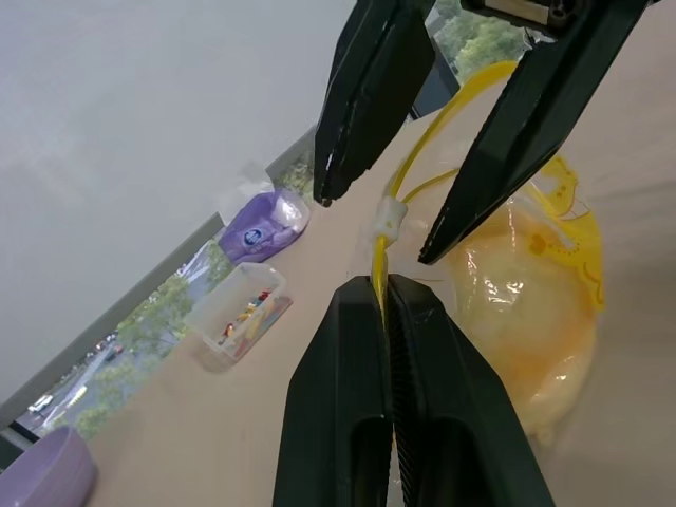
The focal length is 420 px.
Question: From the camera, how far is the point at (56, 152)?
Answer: It's 58 centimeters away.

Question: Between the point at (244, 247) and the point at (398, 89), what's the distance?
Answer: Just about 45 centimeters.

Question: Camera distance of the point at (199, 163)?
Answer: Around 69 centimeters.

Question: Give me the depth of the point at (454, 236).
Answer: About 10 centimeters.

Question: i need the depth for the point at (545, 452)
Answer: The camera is 16 centimeters from the point at (545, 452).

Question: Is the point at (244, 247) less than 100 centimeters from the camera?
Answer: Yes.

